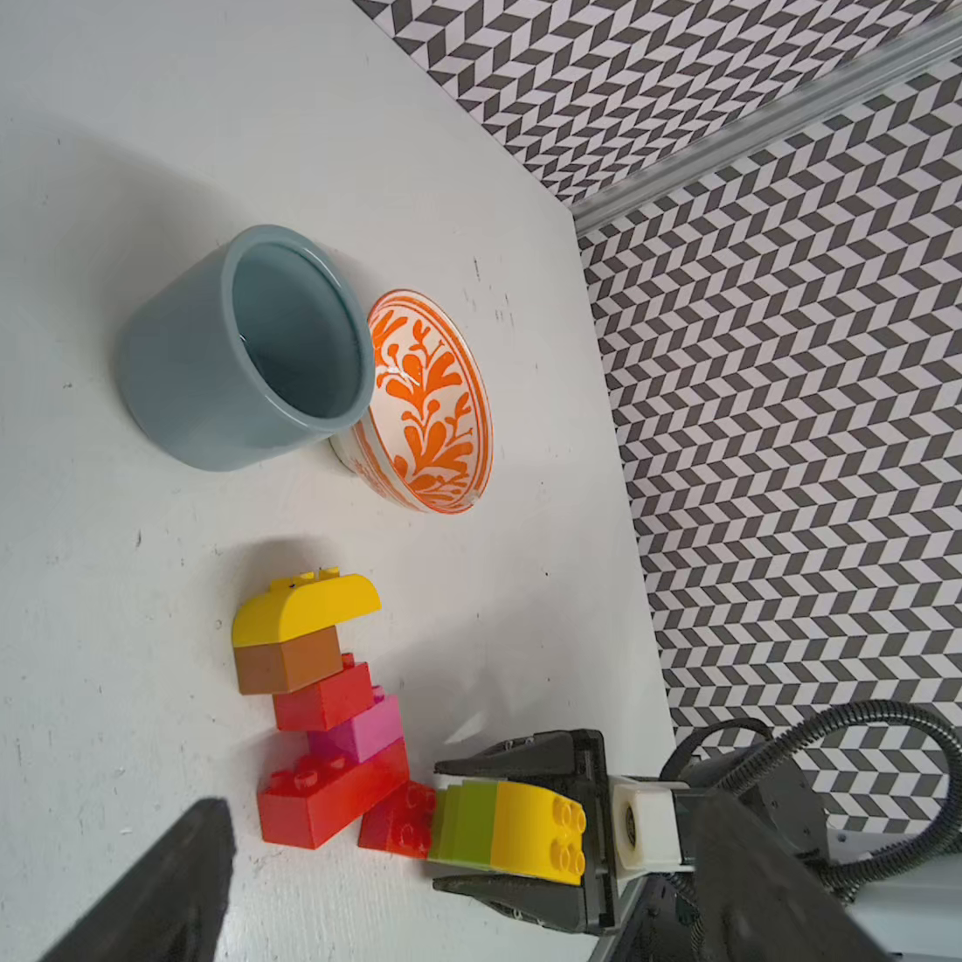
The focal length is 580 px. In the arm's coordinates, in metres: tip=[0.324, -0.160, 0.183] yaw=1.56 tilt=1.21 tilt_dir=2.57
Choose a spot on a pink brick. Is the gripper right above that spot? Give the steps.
Pink brick: pixel (369, 730)
Spot straight below the gripper: (6, 794)
Gap right in the image ≈ 0.136 m
Gap up in the image ≈ 0.022 m
Image right, in the arm's axes = (cos(yaw), sin(yaw)) = (cos(1.56), sin(1.56)) = (0.011, 1.000)
Image up, in the arm's axes = (-sin(yaw), cos(yaw)) = (-1.000, 0.011)
Move = gap right × image right + gap up × image up = 0.136 × (0.011, 1.000) + 0.022 × (-1.000, 0.011) = (-0.021, 0.136) m
Goal = tip + move = (0.324, -0.160) + (-0.021, 0.136) = (0.303, -0.024) m
Length of the move = √((-0.021)² + 0.136²) = 0.138 m
Lined up (within 0.02 m)? 0.138 ≥ 0.02, so no
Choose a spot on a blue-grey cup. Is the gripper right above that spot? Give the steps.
Blue-grey cup: pixel (275, 301)
Spot straight below the gripper: (6, 794)
Gap right in the image ≈ 0.031 m
Gap up in the image ≈ 0.175 m
Image right, in the arm's axes = (cos(yaw), sin(yaw)) = (cos(1.56), sin(1.56)) = (0.011, 1.000)
Image up, in the arm's axes = (-sin(yaw), cos(yaw)) = (-1.000, 0.011)
Move = gap right × image right + gap up × image up = 0.031 × (0.011, 1.000) + 0.175 × (-1.000, 0.011) = (-0.175, 0.033) m
Goal = tip + move = (0.324, -0.160) + (-0.175, 0.033) = (0.149, -0.127) m
Length of the move = √((-0.175)² + 0.033²) = 0.178 m
Lined up (within 0.02 m)? 0.178 ≥ 0.02, so no
